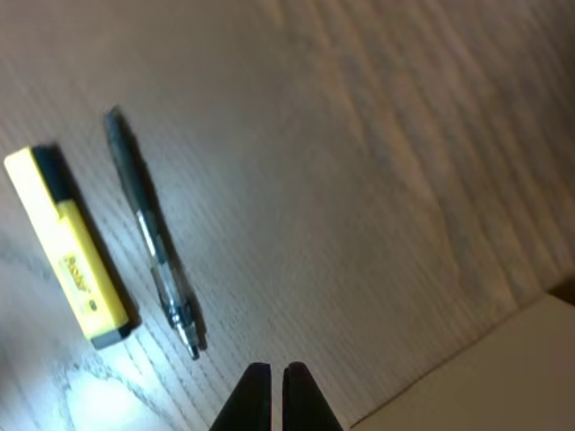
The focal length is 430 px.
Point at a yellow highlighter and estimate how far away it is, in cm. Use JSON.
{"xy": [36, 167], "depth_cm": 22.4}
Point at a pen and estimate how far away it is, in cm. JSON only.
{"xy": [129, 162], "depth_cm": 22.6}
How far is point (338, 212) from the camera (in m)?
0.227
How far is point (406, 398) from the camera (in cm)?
23.1
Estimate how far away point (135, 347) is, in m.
0.250
